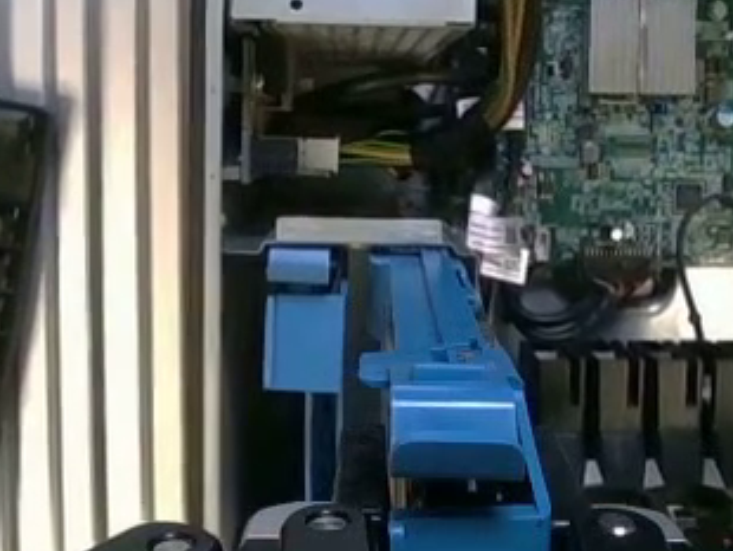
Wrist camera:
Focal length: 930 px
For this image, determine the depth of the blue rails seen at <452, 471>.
approximately 12.5 cm
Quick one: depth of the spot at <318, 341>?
approximately 25.4 cm
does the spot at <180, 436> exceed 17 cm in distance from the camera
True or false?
true
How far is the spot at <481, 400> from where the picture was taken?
approximately 13.3 cm
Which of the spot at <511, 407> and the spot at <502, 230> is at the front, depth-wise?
the spot at <511, 407>
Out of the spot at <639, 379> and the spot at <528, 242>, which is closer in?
the spot at <639, 379>
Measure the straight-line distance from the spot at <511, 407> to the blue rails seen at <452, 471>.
approximately 1.3 cm
